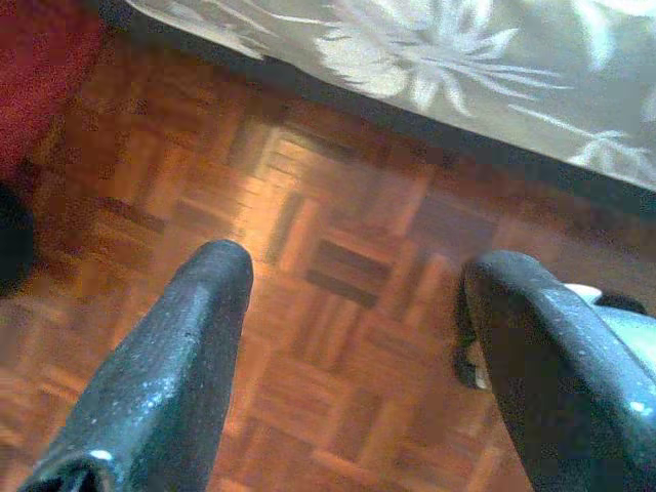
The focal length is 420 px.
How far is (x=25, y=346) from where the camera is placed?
786 mm

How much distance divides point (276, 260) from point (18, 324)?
531 mm

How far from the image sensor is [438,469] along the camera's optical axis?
0.67 metres

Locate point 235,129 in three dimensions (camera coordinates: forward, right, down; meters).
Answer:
(0.670, -0.148, -0.192)

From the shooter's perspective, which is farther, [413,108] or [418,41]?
[413,108]

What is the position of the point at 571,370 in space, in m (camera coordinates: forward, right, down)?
(0.060, 0.036, 0.018)

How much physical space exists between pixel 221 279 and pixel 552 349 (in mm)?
59

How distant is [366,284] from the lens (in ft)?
2.18

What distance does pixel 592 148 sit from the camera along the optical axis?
0.37 meters

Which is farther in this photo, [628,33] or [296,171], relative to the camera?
[296,171]

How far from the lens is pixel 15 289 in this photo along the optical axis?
2.578 feet

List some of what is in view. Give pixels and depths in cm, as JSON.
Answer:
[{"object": "floor", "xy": [309, 309], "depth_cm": 67.7}]

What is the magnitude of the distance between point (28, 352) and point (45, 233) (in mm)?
231

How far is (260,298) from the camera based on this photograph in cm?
68.5

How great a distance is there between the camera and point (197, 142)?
67.9 centimetres

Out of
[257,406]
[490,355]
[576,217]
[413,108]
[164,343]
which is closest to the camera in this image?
[164,343]

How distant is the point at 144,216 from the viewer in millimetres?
707

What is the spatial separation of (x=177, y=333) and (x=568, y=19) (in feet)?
0.99
